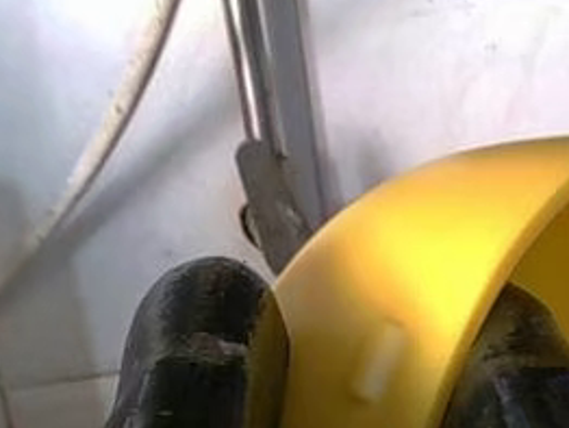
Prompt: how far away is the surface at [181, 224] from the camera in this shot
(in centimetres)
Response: Maybe 46.7 cm.

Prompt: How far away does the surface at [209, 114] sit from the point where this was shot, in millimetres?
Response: It's about 457 mm away.

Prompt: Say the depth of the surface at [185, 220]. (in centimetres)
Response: Roughly 46.7 cm.

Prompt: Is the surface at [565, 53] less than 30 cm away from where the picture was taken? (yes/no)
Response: no

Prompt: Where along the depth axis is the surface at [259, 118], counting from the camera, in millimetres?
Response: About 428 mm.

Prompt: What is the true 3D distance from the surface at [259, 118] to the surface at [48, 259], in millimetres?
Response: Roughly 138 mm.

